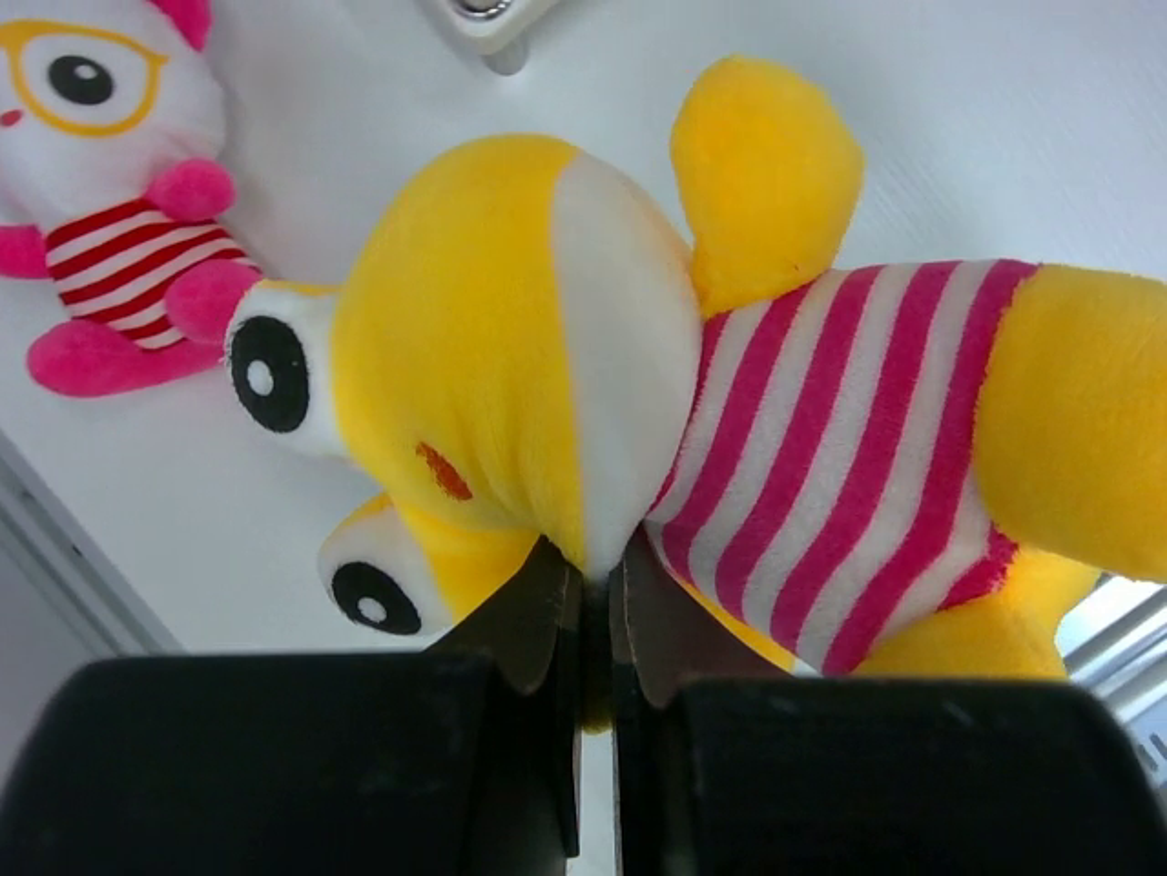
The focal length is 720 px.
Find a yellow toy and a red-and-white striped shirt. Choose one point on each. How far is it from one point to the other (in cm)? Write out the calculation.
Yellow toy: at (888, 464), depth ~ 11.3 cm
Red-and-white striped shirt: at (115, 260), depth ~ 30.8 cm
Difference across the image ~ 26.9 cm
Depth difference = 30.8 - 11.3 = 19.5 cm
Distance = sqrt(difference across the image**2 + depth difference**2) = sqrt(26.9**2 + 19.5**2) = 33.2 cm
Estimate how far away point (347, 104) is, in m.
0.37
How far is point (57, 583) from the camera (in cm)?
41.6
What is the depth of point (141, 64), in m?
0.30
